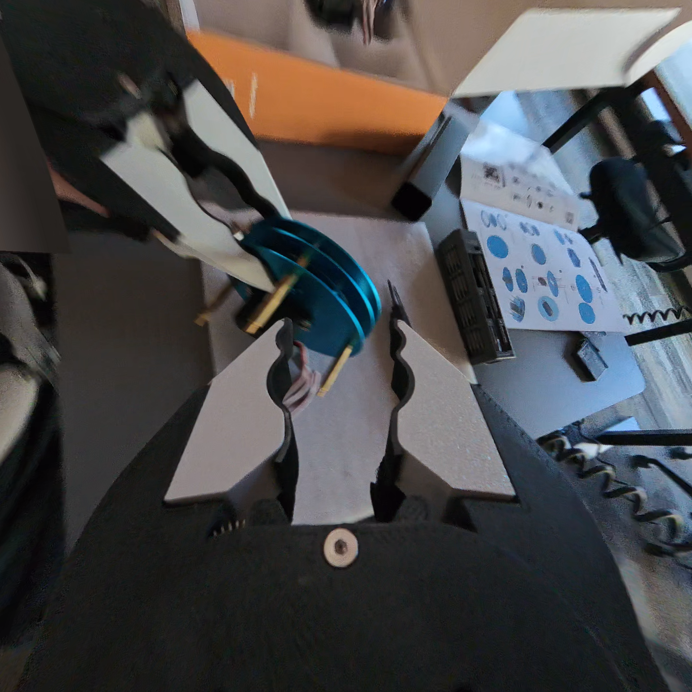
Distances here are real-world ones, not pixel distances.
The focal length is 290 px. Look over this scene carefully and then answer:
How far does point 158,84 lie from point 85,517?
0.26 metres

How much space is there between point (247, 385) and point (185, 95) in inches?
6.39

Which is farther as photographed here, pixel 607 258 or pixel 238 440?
pixel 607 258

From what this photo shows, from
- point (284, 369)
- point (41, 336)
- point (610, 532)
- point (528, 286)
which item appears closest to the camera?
point (284, 369)

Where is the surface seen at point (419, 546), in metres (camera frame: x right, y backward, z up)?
(0.013, -0.050, -0.035)

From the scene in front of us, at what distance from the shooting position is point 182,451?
7.1cm

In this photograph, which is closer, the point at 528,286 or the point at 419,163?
the point at 419,163

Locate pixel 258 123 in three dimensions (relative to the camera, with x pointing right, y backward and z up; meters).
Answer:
(-0.096, -0.318, 0.244)

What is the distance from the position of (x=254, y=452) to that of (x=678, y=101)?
1.48 m

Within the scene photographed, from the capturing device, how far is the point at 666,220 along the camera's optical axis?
0.98 m

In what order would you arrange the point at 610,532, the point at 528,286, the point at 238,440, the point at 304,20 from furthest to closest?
the point at 610,532 → the point at 528,286 → the point at 304,20 → the point at 238,440

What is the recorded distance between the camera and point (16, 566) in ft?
0.83

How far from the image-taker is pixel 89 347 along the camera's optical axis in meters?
0.22

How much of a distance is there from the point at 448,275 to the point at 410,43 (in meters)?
0.30

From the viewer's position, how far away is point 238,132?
0.554 feet

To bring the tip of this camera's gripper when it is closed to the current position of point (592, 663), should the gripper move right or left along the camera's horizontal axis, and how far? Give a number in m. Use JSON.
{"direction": "right", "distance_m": 0.034}

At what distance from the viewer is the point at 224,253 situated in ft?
0.55

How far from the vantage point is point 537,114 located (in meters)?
2.23

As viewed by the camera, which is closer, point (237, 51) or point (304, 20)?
point (237, 51)

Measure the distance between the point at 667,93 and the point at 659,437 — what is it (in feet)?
4.10

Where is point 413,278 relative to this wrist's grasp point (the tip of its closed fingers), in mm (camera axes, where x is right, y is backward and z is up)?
(86, -207, 70)

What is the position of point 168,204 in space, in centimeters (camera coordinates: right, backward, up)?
(-9.1, -14.9, 7.2)

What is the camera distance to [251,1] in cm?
33.1

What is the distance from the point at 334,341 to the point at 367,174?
0.927 feet

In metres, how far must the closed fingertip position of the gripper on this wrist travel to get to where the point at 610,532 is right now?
1.83

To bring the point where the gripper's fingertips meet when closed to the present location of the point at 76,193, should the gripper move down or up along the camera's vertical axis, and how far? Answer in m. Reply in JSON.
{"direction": "up", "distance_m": 0.069}

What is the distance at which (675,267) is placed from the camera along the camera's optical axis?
1335mm
